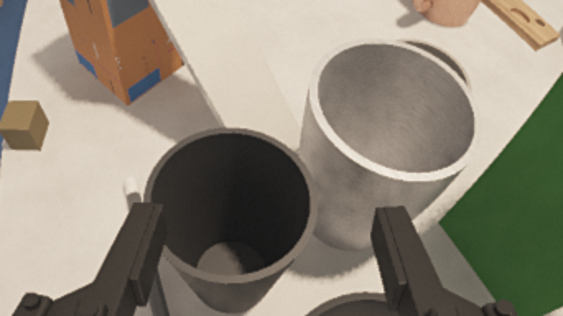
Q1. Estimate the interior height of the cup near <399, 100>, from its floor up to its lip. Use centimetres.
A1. 10.5 centimeters

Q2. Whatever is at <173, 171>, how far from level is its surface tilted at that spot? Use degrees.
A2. 84 degrees

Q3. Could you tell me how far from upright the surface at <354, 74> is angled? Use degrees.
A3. 2 degrees

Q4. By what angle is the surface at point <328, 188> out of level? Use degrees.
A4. 87 degrees

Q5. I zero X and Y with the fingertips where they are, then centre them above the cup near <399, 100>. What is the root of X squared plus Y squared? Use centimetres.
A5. 10.0 centimeters

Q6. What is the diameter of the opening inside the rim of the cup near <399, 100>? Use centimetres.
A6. 8.0 centimeters

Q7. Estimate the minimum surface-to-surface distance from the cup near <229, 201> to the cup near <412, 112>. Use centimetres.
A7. 1.4 centimeters

